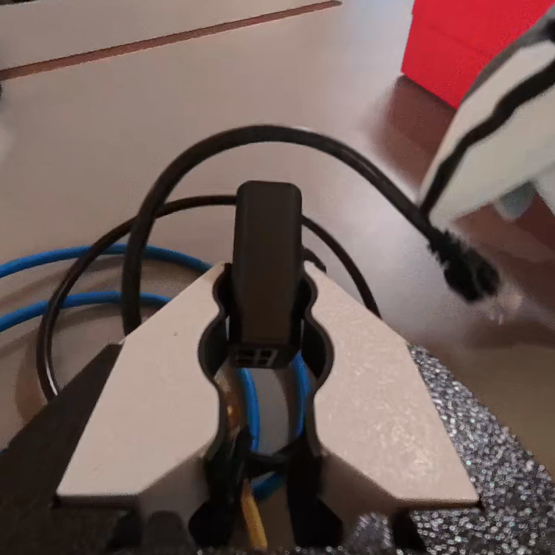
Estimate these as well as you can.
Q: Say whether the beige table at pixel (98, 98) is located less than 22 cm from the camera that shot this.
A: no
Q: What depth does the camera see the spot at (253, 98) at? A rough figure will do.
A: Estimated at 38 cm.
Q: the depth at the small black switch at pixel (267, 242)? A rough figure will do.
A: It's 12 cm away.
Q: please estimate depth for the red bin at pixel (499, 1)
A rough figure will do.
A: The red bin at pixel (499, 1) sits about 33 cm away.
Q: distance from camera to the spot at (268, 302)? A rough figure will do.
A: I'd say 11 cm.
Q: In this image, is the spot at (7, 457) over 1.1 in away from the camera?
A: yes
